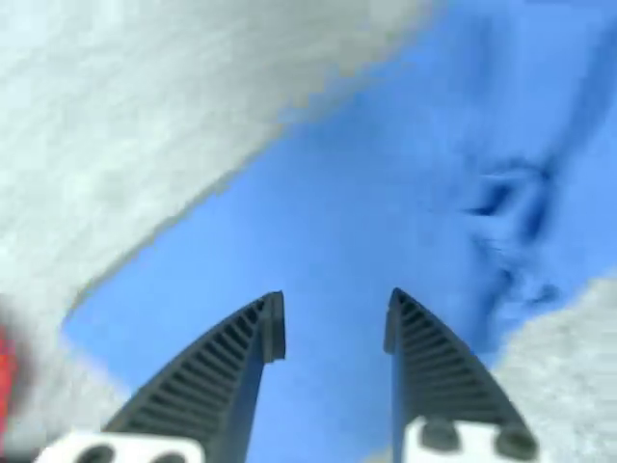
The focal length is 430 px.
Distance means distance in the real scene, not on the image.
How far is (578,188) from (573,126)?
1.11 inches

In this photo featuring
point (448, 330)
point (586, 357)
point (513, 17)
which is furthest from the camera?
point (586, 357)

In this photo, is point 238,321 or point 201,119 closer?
point 238,321

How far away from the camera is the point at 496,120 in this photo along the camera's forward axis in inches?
7.68

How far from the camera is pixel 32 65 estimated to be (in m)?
0.201

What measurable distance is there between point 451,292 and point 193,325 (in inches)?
5.15

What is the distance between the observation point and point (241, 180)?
0.207 meters

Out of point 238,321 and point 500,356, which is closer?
point 238,321

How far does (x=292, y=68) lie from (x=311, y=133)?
29 mm

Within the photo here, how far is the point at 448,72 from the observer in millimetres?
192

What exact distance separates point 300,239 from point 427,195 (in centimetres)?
6.4

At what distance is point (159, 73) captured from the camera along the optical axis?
0.653 feet

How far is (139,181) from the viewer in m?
0.210

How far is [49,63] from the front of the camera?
7.91 inches

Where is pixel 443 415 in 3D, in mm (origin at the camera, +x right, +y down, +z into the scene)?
(26, 34, 82)

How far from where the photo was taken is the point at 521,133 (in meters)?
0.196

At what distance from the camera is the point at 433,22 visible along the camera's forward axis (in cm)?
18.8

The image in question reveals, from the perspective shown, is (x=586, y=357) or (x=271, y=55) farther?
(x=586, y=357)

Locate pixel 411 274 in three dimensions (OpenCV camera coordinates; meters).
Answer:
(0.051, 0.020, 0.212)

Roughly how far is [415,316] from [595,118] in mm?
138

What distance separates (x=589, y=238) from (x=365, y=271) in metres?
0.103

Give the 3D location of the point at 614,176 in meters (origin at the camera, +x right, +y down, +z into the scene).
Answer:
(0.137, -0.025, 0.194)

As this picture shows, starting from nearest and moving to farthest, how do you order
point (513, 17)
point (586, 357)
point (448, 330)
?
point (448, 330) → point (513, 17) → point (586, 357)
